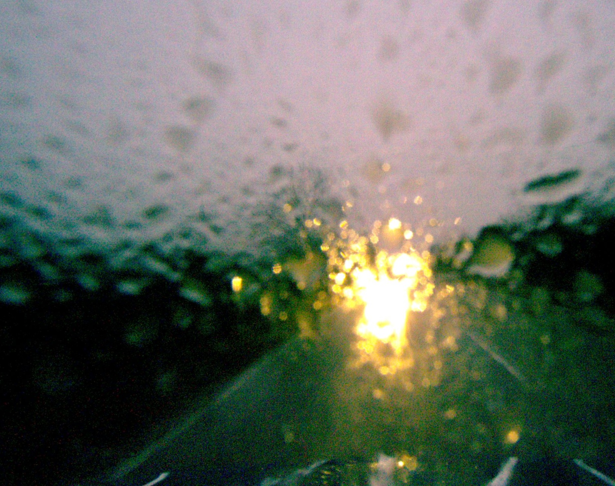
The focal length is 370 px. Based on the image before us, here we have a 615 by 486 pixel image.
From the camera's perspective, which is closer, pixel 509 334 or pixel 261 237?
pixel 509 334

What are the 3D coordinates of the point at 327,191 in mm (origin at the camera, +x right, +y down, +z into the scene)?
(2462, -5380, 40670)

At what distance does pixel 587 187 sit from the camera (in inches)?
778

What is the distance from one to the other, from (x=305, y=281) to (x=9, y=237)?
18.8m

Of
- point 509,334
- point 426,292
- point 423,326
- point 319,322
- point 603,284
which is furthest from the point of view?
point 426,292

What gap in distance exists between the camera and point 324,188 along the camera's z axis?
40.0 metres

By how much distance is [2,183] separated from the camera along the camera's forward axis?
7.81m

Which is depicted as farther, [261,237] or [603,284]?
[261,237]

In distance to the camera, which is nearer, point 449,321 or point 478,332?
point 478,332

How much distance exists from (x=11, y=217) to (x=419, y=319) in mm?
9460

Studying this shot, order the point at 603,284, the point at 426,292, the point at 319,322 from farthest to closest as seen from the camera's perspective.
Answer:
the point at 426,292 > the point at 603,284 > the point at 319,322

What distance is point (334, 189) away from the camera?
41.1 metres

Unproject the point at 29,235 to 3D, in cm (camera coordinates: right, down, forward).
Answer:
(-492, -8, 817)

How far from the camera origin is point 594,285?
1446 cm

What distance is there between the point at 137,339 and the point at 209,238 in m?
3.36

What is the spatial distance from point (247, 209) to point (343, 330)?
26629 millimetres

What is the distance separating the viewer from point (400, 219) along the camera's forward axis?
265 cm

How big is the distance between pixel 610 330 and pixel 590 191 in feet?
56.7

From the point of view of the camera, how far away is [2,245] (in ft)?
24.6

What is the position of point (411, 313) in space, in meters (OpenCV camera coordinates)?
(3.72, 2.47, 12.57)

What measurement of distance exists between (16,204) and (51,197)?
1.82 feet

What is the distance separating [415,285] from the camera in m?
31.5

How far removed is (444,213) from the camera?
241 cm
